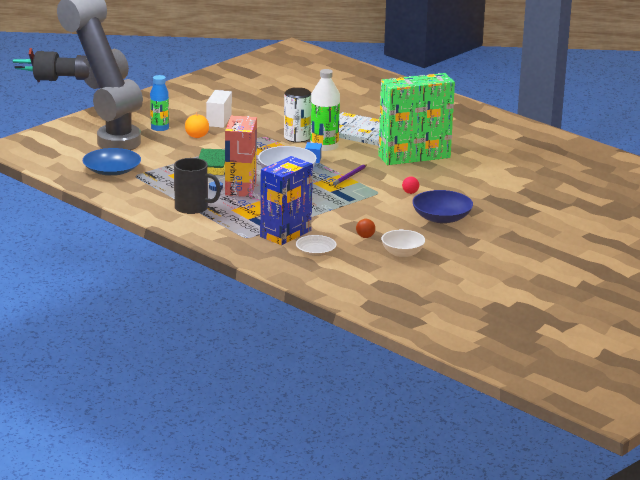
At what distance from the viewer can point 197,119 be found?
461.5 centimetres

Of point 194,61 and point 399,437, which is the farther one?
point 194,61

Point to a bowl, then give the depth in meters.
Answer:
[316,245], 4.112 meters

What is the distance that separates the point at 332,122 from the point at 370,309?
0.82 m

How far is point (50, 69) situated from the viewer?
15.492ft

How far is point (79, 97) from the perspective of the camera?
21.258 feet

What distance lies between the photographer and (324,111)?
4545 mm

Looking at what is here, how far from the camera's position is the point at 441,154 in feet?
14.94

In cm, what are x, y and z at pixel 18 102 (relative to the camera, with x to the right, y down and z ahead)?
(-102.3, -46.6, 642.6)

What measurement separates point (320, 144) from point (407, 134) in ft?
0.69

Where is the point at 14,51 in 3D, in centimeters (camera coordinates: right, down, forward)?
(-110.7, -68.3, 686.6)

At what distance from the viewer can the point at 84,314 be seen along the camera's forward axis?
508.1 cm

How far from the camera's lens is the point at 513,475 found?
14.504 ft

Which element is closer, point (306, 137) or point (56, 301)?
point (306, 137)

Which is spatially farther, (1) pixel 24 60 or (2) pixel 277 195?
(1) pixel 24 60

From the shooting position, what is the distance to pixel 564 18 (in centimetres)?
580.6

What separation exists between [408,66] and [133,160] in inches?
98.46

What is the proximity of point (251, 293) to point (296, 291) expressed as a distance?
1295mm
